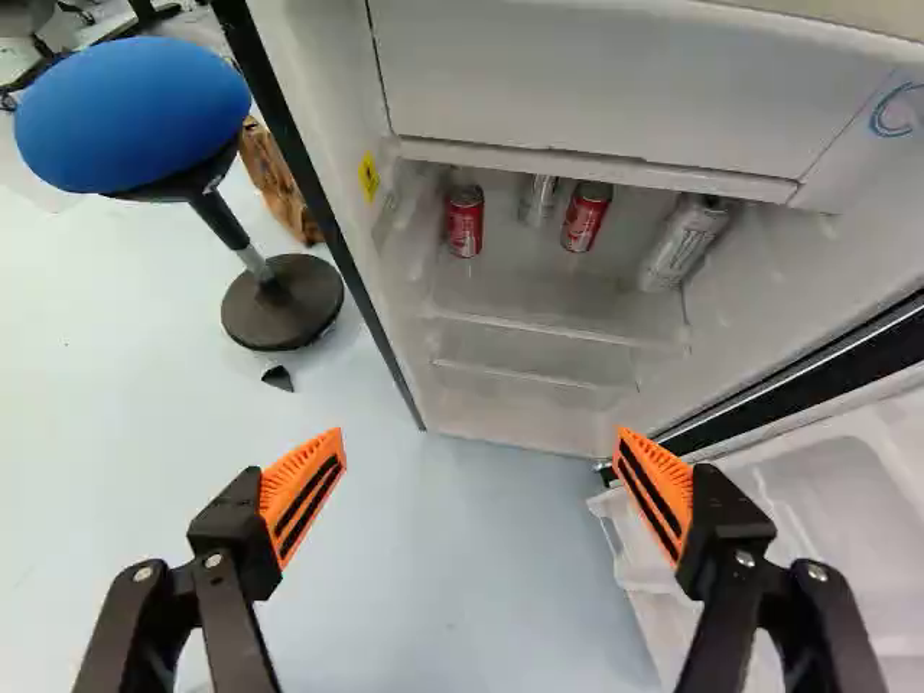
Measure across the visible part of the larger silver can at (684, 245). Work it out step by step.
Actual span: about 6.0 cm
Edges: (663, 232), (701, 256)
Span in pixels = sqrt((701 - 663)^2 + (256 - 232)^2) = 45 px
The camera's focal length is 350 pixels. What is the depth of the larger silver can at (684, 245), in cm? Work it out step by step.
Depth = focal length * actual span / span in pixels = 350 * 6.0 / 45 = 46.7 cm
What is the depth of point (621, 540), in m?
0.709
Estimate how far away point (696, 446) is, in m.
0.456
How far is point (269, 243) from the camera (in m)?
1.082
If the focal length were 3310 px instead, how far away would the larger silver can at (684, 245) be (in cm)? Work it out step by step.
Depth = focal length * actual span / span in pixels = 3310 * 6.0 / 45 = 441.3 cm
